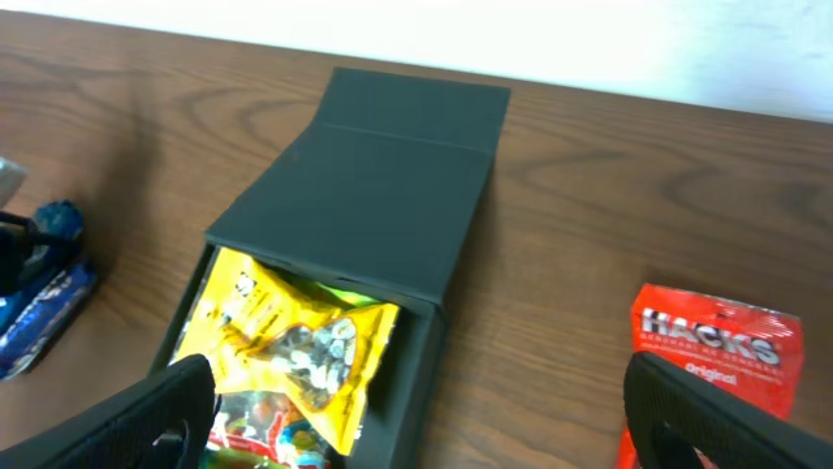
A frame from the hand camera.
Q: Tell the distance of the fingers tips to the red snack packet at 726,339. No need to be exact. Answer in a sentence.
A: I estimate 12 in.
Q: distance from fingertips to the yellow snack pouch? No need to be exact. Tell me briefly.
A: Around 10 in, I'd say.
